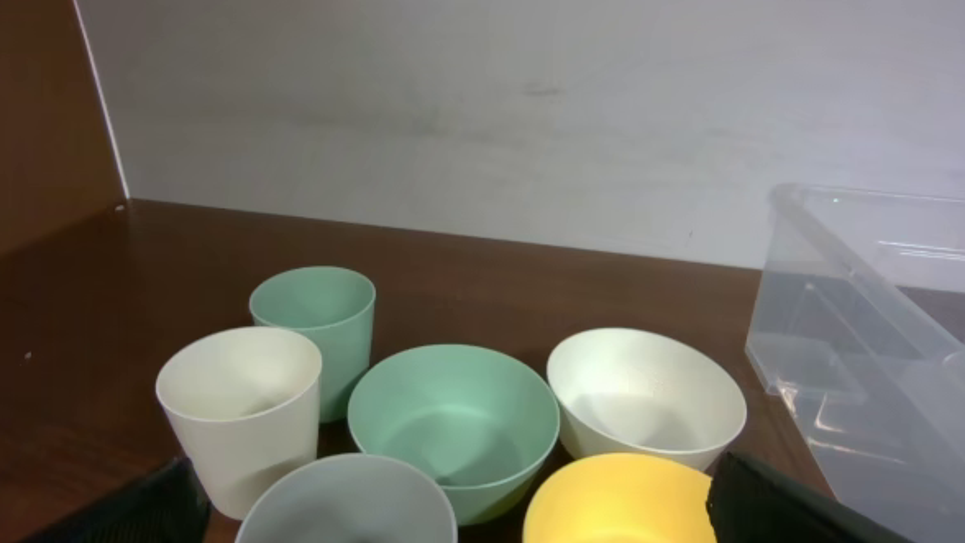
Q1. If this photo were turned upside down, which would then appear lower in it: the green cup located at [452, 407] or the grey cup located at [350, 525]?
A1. the green cup

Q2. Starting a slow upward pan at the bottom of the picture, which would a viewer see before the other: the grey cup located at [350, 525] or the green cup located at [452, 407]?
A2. the grey cup

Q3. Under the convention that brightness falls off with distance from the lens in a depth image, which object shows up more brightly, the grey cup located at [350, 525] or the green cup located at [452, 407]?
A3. the grey cup

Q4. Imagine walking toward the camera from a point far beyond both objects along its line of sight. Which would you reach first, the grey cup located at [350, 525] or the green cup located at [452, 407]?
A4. the green cup

